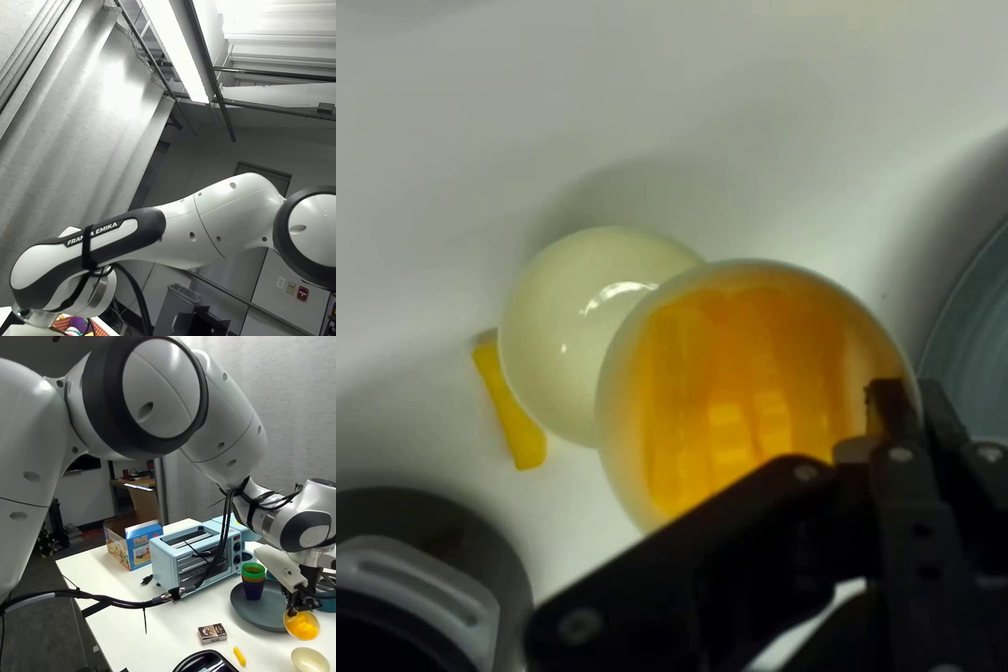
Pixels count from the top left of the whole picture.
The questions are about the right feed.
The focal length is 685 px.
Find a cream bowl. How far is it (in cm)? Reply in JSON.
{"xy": [553, 328], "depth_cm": 24.7}
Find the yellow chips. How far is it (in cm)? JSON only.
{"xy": [745, 393], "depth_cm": 17.1}
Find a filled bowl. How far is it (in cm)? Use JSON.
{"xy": [869, 341], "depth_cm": 17.0}
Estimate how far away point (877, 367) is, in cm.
16.8
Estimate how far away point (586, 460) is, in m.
0.285
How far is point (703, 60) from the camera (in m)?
0.250
